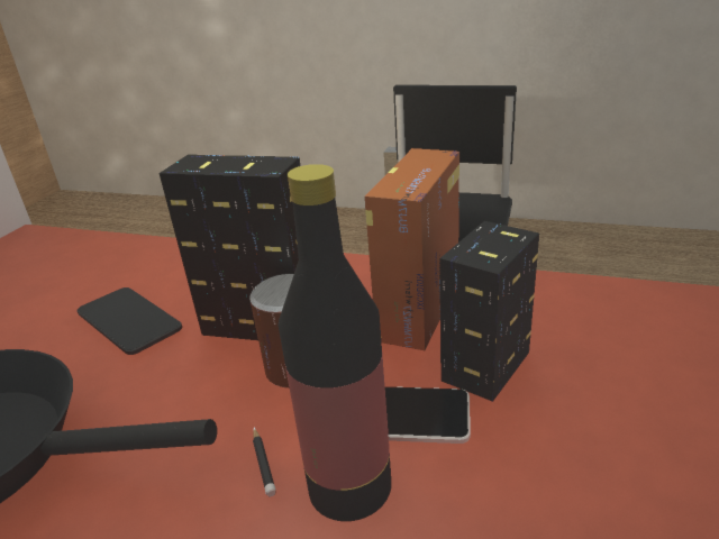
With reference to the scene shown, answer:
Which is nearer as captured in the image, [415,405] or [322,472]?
[322,472]

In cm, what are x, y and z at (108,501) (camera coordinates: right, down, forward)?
(-22.8, 21.1, 53.6)

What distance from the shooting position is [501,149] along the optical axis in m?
1.989

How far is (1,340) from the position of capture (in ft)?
2.558

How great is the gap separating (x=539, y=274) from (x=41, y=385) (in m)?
0.648

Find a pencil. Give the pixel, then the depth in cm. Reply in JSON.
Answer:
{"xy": [263, 465], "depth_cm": 54.5}

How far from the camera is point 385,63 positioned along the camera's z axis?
2773mm

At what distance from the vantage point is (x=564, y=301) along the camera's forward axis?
2.468ft

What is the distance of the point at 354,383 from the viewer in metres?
0.422

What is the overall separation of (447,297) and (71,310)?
1.832 feet

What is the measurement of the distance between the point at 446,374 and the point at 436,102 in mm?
1530

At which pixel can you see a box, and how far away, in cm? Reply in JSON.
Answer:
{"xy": [487, 307], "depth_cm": 55.0}

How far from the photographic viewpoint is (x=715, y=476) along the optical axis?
497 mm

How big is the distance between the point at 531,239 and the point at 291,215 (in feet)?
0.859

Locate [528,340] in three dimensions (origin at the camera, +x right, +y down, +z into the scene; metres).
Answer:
(0.194, 0.082, 0.651)

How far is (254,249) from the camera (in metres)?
0.662

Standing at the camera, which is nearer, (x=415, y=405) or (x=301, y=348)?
(x=301, y=348)

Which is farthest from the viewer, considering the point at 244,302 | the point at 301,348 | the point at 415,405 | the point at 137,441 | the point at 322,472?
the point at 244,302

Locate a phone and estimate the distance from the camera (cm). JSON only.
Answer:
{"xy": [129, 320], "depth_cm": 78.2}

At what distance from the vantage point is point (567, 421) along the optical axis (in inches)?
22.39
